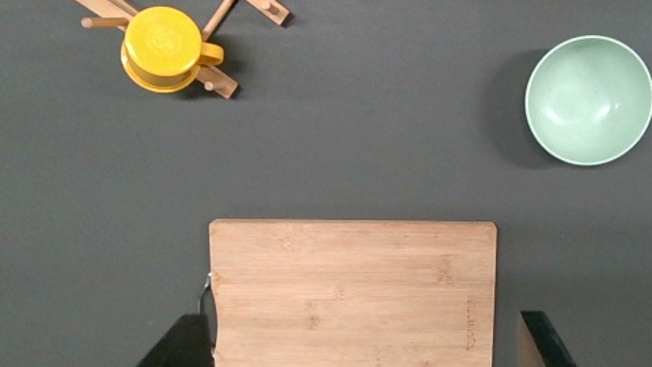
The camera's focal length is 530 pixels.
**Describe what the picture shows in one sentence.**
A yellow mug on a wooden rack, a pale green bowl and a wooden cutting board are on a dark grey surface, with dark gripper fingers at the bottom edge.

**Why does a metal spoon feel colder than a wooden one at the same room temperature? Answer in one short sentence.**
Metal conducts heat away from your hand faster than wood does.

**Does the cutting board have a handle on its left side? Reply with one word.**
Yes

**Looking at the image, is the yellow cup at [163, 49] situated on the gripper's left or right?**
Left

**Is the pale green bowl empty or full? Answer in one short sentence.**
The pale green bowl is empty.

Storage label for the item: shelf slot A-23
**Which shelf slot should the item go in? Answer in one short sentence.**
The item should go in shelf slot A-23.

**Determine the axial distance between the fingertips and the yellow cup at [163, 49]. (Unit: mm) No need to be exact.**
336 mm

